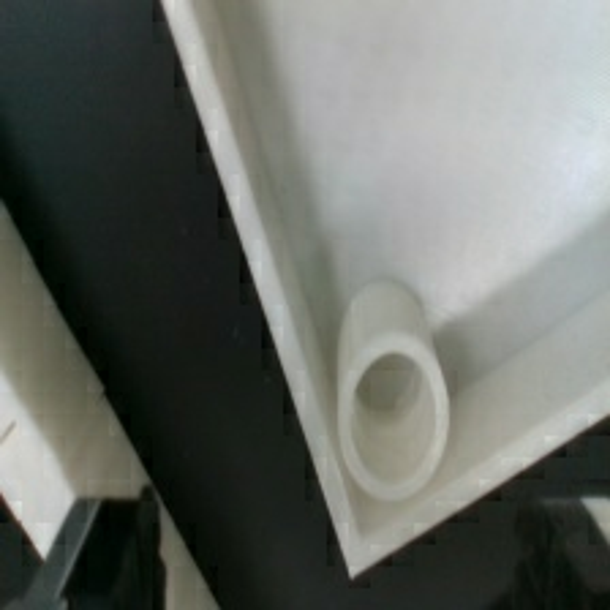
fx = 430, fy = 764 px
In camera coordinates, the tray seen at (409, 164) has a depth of 5.4 in.
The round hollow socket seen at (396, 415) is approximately 1.2 in in width.
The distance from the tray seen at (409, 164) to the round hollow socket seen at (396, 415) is 1.9 in.
